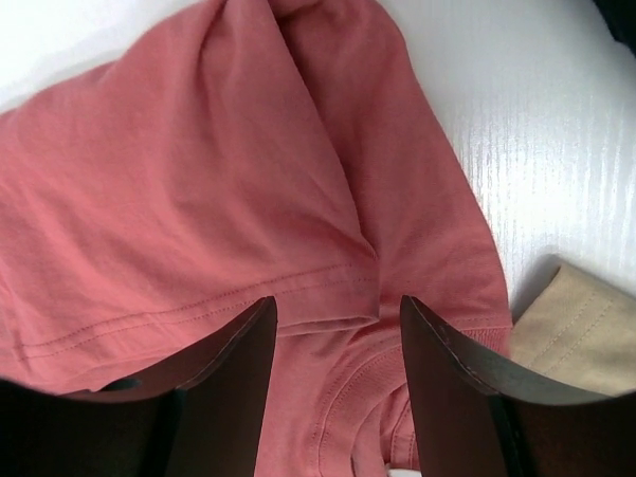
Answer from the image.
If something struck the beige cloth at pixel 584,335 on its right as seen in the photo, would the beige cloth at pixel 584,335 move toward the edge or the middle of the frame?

The middle

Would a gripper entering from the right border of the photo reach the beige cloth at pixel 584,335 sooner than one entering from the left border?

Yes

